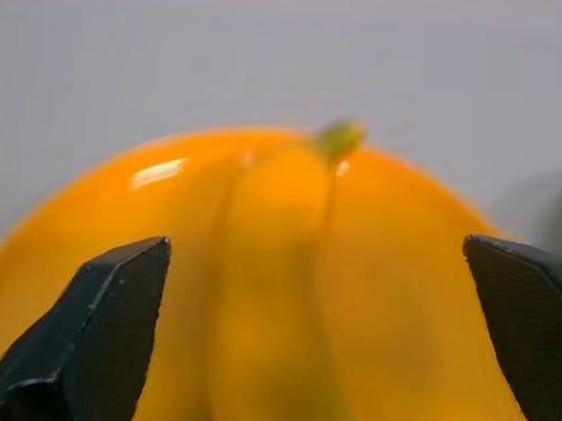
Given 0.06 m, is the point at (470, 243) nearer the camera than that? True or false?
false

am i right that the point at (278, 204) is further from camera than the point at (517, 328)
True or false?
true

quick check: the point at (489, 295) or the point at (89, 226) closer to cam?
the point at (489, 295)

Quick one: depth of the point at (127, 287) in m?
0.076 m

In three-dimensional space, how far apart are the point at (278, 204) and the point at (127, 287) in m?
0.091 m

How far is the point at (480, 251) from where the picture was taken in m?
0.096 m

